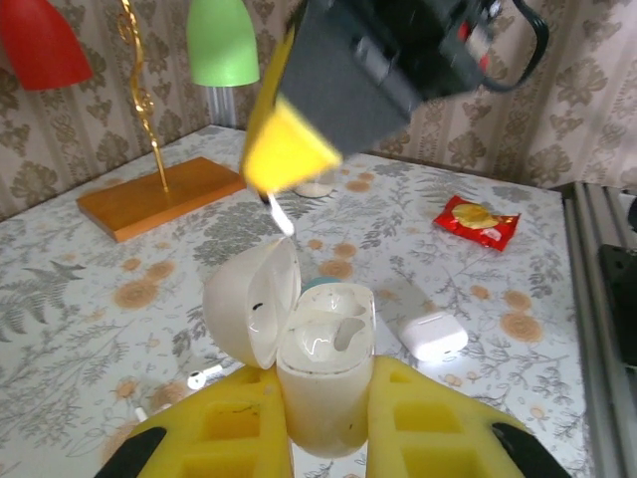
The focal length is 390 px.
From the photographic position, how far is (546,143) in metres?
0.650

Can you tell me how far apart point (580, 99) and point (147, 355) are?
694 mm

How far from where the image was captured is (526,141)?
662 mm

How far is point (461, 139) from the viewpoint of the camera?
70.7 cm

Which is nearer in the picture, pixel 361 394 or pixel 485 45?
pixel 361 394

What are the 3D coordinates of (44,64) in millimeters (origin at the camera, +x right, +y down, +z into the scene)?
(-332, -210, 459)

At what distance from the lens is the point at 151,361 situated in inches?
13.48

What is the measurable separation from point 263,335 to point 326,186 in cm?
52.7

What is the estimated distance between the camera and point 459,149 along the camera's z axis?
0.719 meters

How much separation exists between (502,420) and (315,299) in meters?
0.049

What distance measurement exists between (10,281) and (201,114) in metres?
0.540

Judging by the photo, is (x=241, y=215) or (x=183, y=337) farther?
(x=241, y=215)

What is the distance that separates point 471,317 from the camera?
1.303 feet

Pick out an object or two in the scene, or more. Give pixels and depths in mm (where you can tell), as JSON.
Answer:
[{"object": "loose earbud", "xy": [204, 377]}, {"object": "open charging case", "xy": [320, 349], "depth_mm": 83}]

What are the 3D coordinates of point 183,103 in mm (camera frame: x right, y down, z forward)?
(-285, -281, 796)

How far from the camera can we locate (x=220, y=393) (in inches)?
2.84

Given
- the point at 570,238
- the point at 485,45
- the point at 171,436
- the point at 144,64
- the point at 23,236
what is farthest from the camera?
the point at 144,64

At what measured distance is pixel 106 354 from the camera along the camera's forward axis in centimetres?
34.8
